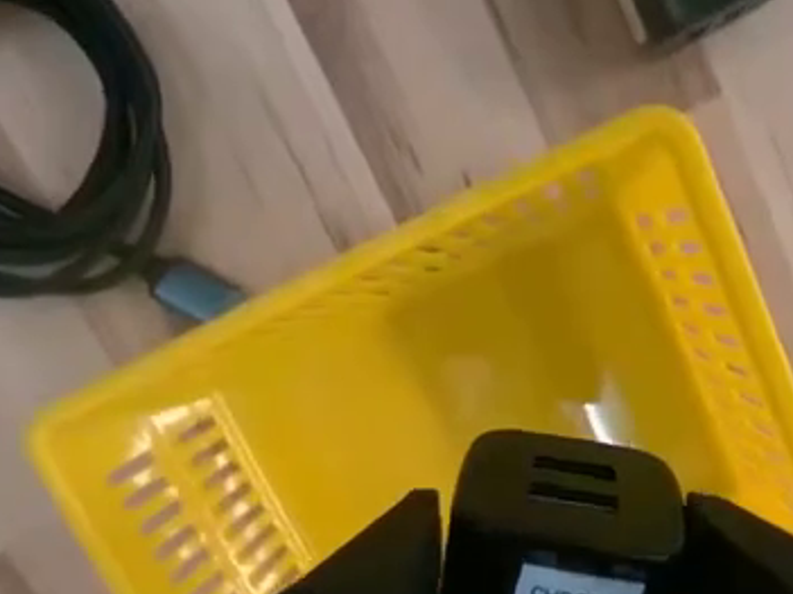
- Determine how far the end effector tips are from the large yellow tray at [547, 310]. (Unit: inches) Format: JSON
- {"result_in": 3.9}
